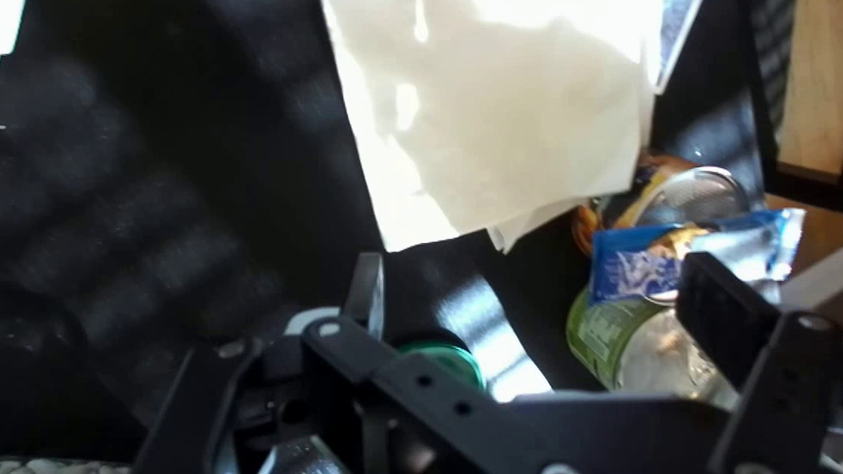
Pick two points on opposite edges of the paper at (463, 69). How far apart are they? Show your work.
True size ~ 18.1 cm
Endpoints: (343, 97), (647, 27)
Apparent size = sqrt((647 - 343)**2 + (97 - 27)**2) = 312 px
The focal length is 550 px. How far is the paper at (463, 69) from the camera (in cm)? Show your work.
Depth = focal length * true size / apparent size = 550 * 18.1 / 312 = 31.9 cm
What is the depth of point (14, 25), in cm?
25.2
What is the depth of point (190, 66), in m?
0.28
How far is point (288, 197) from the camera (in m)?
0.31
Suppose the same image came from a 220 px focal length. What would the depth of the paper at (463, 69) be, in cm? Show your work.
Depth = focal length * true size / apparent size = 220 * 18.1 / 312 = 12.8 cm
